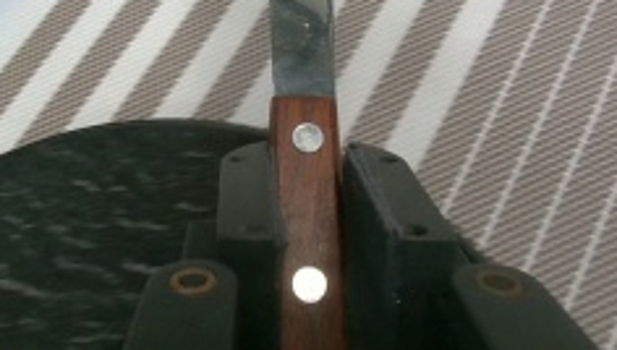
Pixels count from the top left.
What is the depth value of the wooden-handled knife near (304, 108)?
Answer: ~10.2 centimeters
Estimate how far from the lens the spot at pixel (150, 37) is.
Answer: ~18.9 centimeters
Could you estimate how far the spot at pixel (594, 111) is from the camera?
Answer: ~17.7 centimeters
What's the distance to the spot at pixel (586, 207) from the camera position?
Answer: ~16.8 centimeters
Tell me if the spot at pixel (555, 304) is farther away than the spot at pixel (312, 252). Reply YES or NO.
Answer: NO
